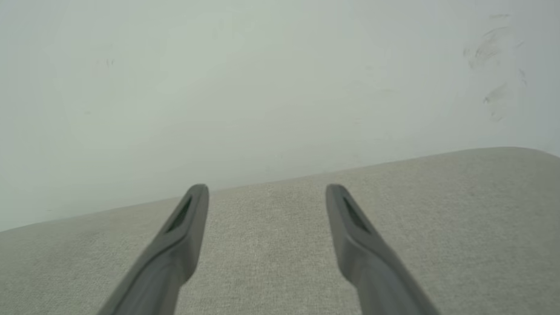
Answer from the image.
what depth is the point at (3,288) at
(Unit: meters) 0.351
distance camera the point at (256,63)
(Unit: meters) 0.604
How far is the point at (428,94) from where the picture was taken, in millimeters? 609
